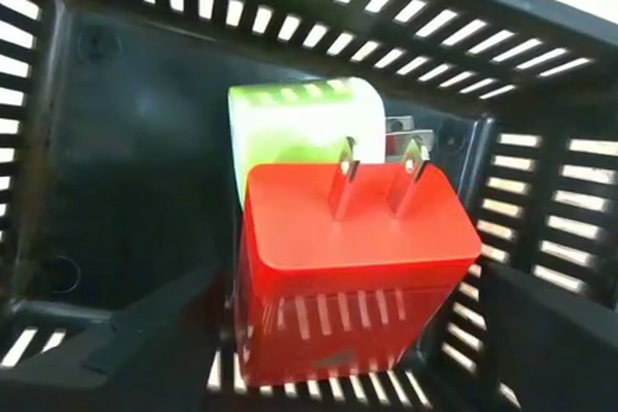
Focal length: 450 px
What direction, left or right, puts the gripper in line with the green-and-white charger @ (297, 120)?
left
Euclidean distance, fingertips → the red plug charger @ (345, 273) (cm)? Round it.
3
